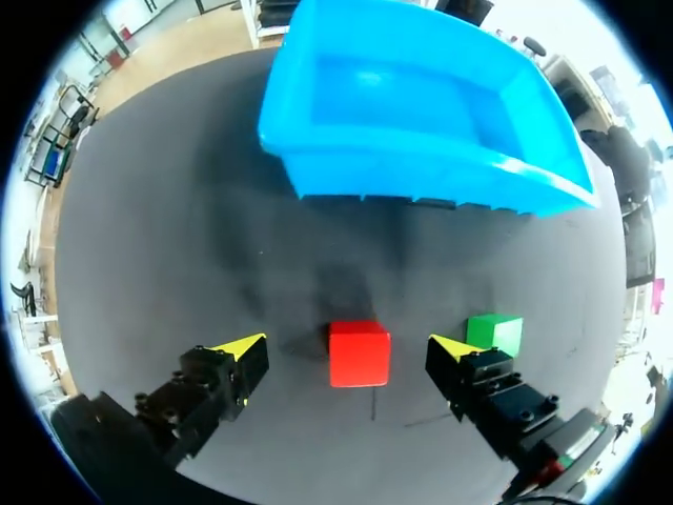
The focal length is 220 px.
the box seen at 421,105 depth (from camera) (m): 0.141
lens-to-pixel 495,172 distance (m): 0.070
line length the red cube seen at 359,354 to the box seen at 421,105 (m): 0.182
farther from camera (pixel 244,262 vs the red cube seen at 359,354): pixel 244,262
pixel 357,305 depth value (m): 0.129
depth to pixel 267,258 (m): 0.128
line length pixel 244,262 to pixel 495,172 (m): 0.141
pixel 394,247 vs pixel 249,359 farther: pixel 394,247
